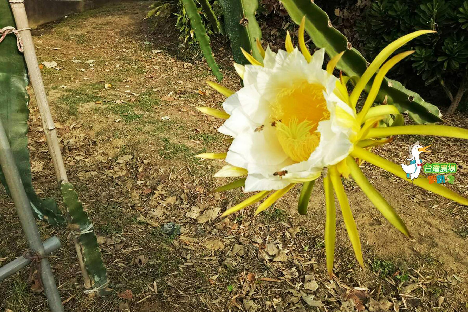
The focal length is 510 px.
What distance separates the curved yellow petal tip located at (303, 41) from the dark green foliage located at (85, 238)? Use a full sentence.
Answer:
The distance from the curved yellow petal tip located at (303, 41) to the dark green foliage located at (85, 238) is 28 inches.
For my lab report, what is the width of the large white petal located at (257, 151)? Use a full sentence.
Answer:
The width across the large white petal located at (257, 151) works out to 2 inches.
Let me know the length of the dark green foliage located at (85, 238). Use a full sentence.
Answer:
Lengthwise, the dark green foliage located at (85, 238) comes in at around 10 inches.
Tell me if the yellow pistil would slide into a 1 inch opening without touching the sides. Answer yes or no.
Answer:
no
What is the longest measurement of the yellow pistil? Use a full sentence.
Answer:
Tip to tip, the yellow pistil measures about 4 inches.
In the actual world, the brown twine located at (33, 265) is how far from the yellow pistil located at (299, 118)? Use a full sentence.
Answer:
Taking depth into account, the brown twine located at (33, 265) and the yellow pistil located at (299, 118) are 26 inches apart.
